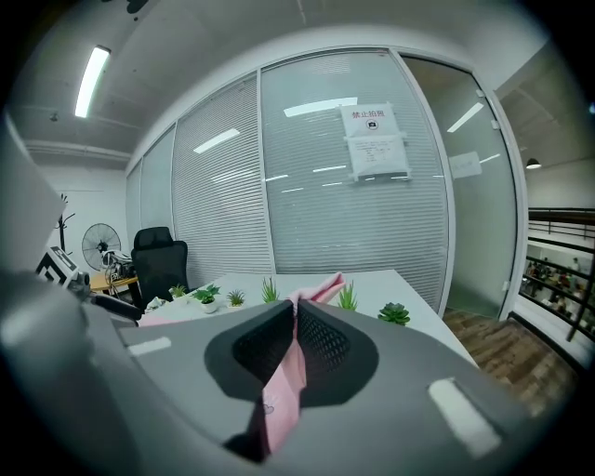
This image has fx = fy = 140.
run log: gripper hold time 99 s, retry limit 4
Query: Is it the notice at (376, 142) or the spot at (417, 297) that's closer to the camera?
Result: the spot at (417, 297)
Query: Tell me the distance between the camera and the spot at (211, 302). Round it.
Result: roughly 0.43 meters
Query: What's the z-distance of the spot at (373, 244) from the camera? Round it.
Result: roughly 0.72 meters
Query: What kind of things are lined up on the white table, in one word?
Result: plants
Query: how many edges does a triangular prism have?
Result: A triangular prism has 9 edges.
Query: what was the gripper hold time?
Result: 99 s
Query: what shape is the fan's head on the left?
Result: round
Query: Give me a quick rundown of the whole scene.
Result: Wide-angle gripper view of an office with glass partitions and blinds behind them. The gripper is holding a piece of pink fabric in front of a white table with small green plants on it. A black office chair and a fan are off to the left, and there's wood-look flooring to the right.
